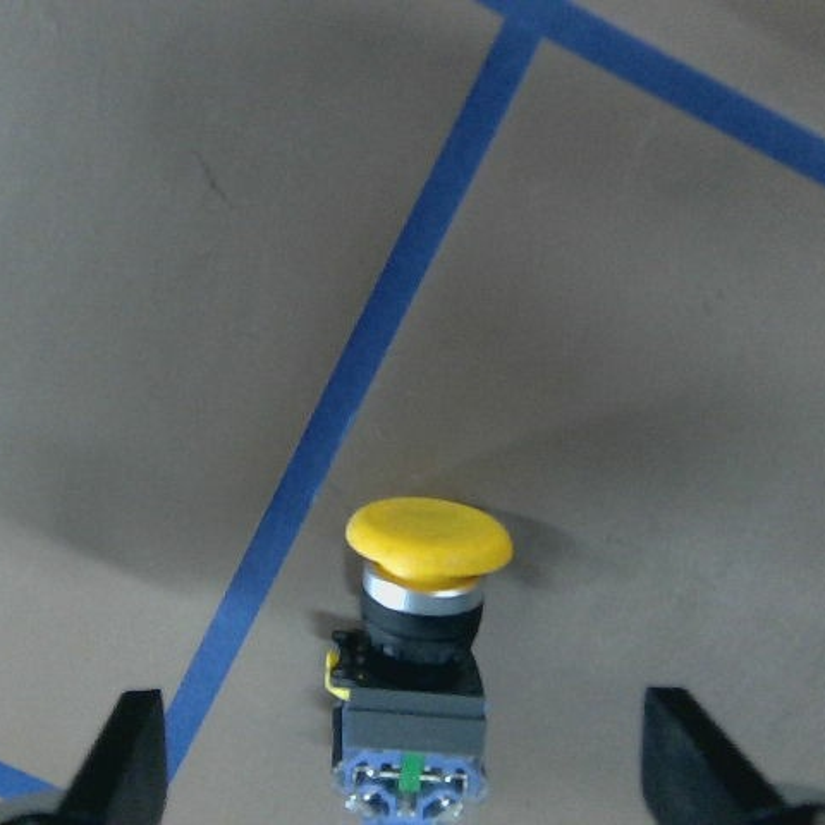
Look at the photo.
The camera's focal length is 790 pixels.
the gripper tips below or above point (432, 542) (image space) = below
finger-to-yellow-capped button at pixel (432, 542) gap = 3.3 cm
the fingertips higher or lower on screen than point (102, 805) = higher
